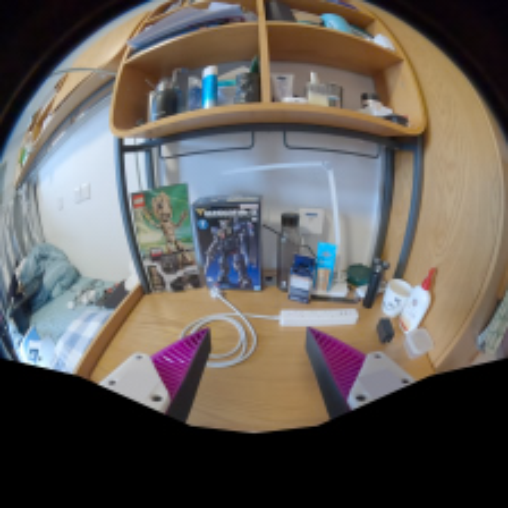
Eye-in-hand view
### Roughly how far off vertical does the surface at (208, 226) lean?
3 deg

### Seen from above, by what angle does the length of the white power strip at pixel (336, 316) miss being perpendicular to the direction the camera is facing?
5 deg

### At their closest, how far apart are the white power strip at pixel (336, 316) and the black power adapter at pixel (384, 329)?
2 inches

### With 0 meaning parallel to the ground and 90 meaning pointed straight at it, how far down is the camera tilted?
27 deg

